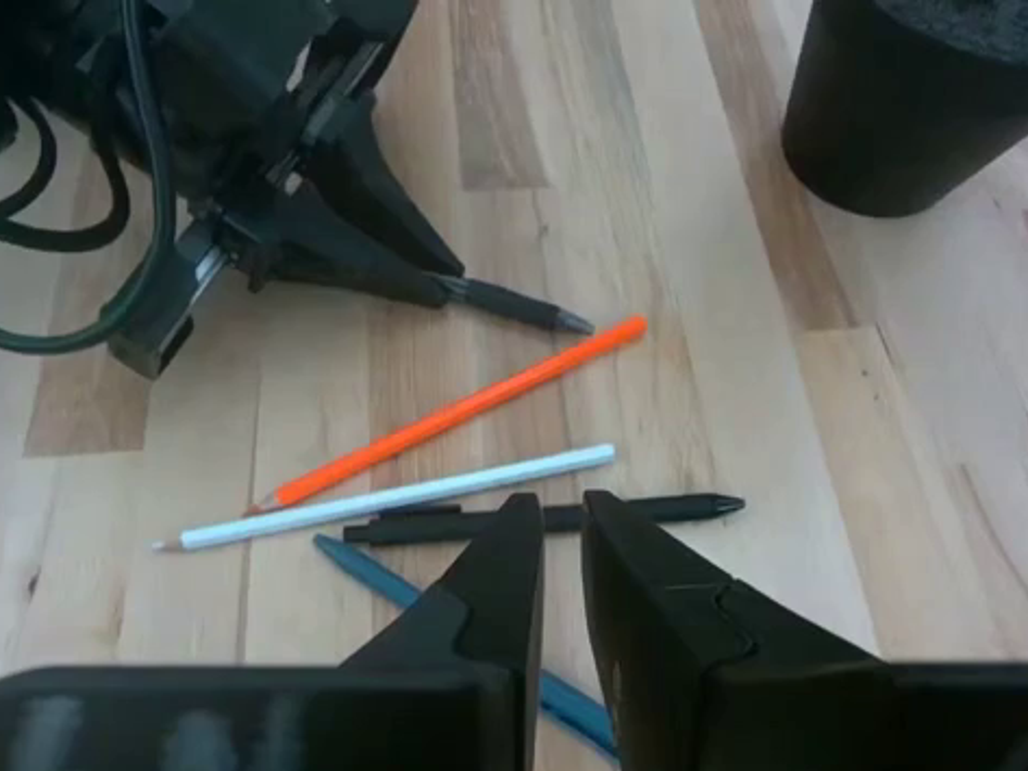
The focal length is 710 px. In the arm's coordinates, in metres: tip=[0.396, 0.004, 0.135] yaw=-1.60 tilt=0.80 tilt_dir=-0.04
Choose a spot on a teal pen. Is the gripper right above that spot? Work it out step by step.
Teal pen: pixel (566, 704)
Spot straight below the gripper: (514, 631)
Gap right in the picture: about 0.017 m
Gap up in the picture: about -0.024 m
Picture right, in the arm's axes = (cos(yaw), sin(yaw)) = (cos(-1.60), sin(-1.60)) = (-0.029, -1.000)
Picture up, in the arm's axes = (-sin(yaw), cos(yaw)) = (1.000, -0.029)
Move = gap right * picture right + gap up * picture up = 0.017 * (-0.029, -1.000) + (-0.024) * (1.000, -0.029) = (-0.024, -0.016) m
New position = tip + move = (0.396, 0.004) + (-0.024, -0.016) = (0.372, -0.012) m
Length of the move = sqrt((-0.024)^2 + (-0.016)^2) = 0.029 m
Lined up (within 0.02 m)? 0.029 >= 0.02, so no
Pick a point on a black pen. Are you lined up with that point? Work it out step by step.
Black pen: pixel (411, 524)
Spot straight below the gripper: (514, 631)
Gap right in the picture: about -0.037 m
Gap up in the picture: about 0.036 m
Picture right, in the arm's axes = (cos(yaw), sin(yaw)) = (cos(-1.60), sin(-1.60)) = (-0.029, -1.000)
Picture up, in the arm's axes = (-sin(yaw), cos(yaw)) = (1.000, -0.029)
Move = gap right * picture right + gap up * picture up = -0.037 * (-0.029, -1.000) + 0.036 * (1.000, -0.029) = (0.037, 0.036) m
New position = tip + move = (0.396, 0.004) + (0.037, 0.036) = (0.433, 0.040) m
Length of the move = sqrt(0.037^2 + 0.036^2) = 0.052 m
Lined up (within 0.02 m)? 0.052 >= 0.02, so no
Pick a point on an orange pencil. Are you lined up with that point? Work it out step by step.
Orange pencil: pixel (629, 329)
Spot straight below the gripper: (514, 631)
Gap right in the picture: about 0.048 m
Gap up in the picture: about 0.119 m
Picture right, in the arm's axes = (cos(yaw), sin(yaw)) = (cos(-1.60), sin(-1.60)) = (-0.029, -1.000)
Picture up, in the arm's axes = (-sin(yaw), cos(yaw)) = (1.000, -0.029)
Move = gap right * picture right + gap up * picture up = 0.048 * (-0.029, -1.000) + 0.119 * (1.000, -0.029) = (0.118, -0.051) m
New position = tip + move = (0.396, 0.004) + (0.118, -0.051) = (0.514, -0.047) m
Length of the move = sqrt(0.118^2 + (-0.051)^2) = 0.129 m
Lined up (within 0.02 m)? 0.129 >= 0.02, so no
